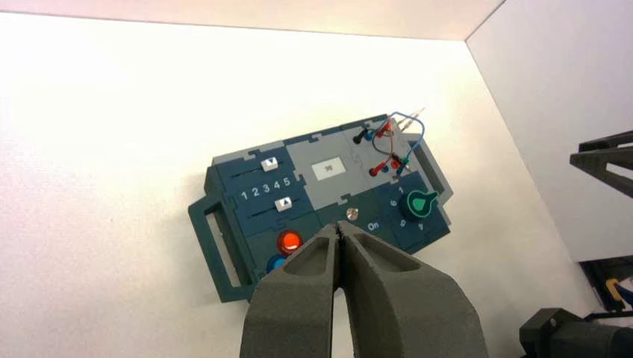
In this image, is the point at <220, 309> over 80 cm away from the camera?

no

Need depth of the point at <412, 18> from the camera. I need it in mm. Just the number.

706

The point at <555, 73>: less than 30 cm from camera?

no

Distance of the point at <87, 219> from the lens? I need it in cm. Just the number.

37.7

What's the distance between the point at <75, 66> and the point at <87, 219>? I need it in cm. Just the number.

21.6

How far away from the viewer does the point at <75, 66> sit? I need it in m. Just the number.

0.432

